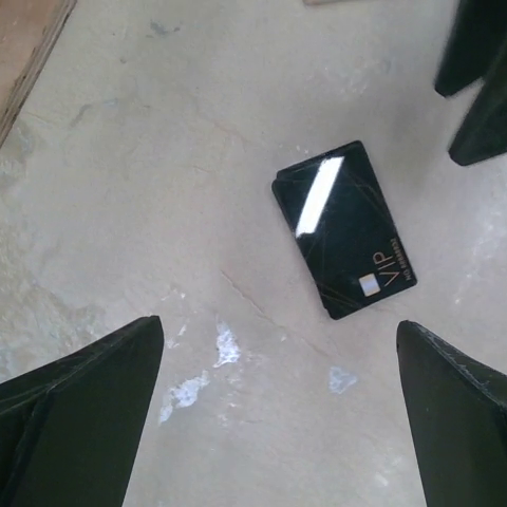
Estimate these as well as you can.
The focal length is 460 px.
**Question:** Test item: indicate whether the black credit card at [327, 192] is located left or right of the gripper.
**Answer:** Right

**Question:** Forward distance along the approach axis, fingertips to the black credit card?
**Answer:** 11.8 centimetres

